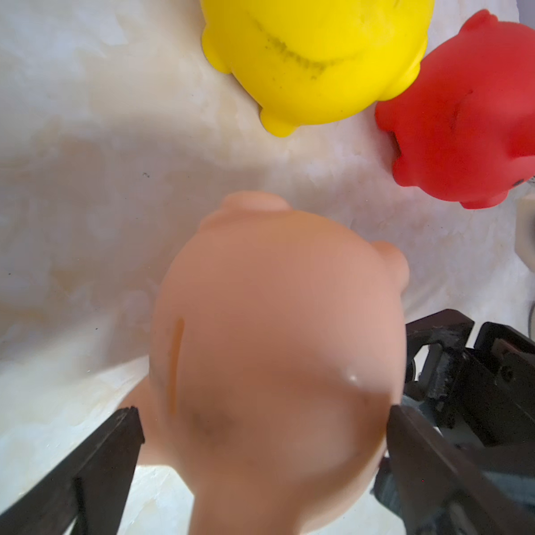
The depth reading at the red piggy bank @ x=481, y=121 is 19cm.
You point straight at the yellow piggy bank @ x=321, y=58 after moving 3cm to the right and 10cm up.
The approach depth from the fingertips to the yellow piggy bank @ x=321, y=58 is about 9cm.
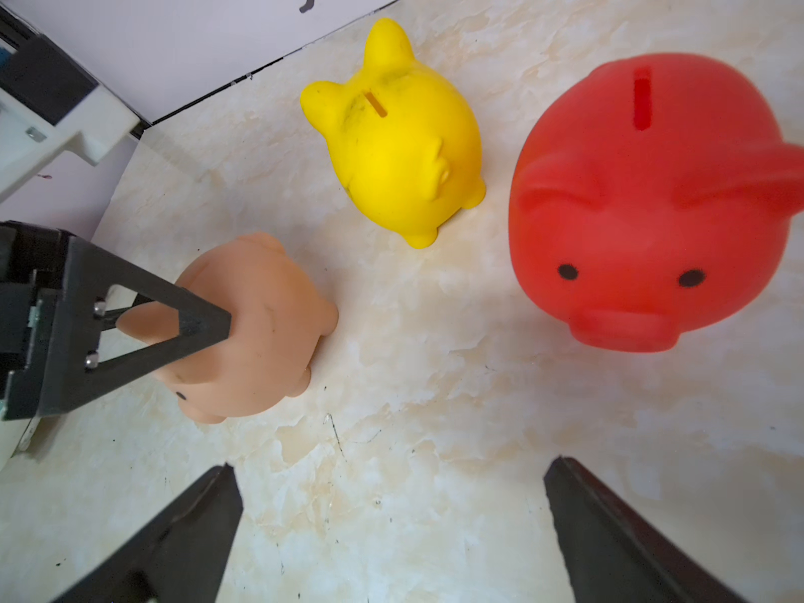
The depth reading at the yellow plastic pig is 20cm.
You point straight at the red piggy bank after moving 9cm to the right and 7cm up.
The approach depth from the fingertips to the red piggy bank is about 5cm.
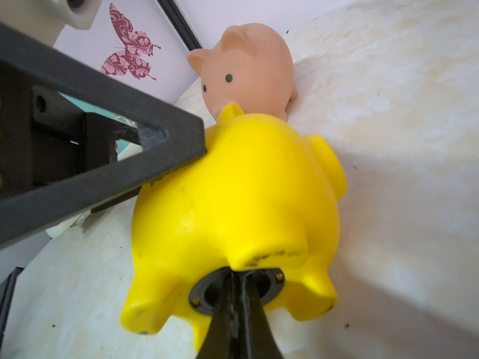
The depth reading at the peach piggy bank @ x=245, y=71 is 19cm.
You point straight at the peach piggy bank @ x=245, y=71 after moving 0cm to the right and 8cm up.
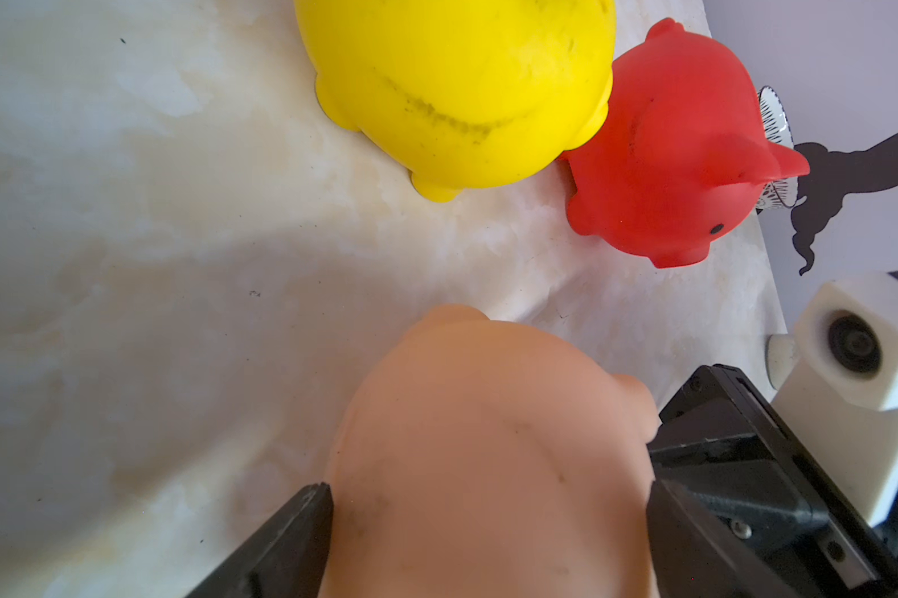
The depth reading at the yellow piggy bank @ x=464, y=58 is 11cm.
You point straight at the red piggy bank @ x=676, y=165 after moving 9cm to the right and 6cm up.
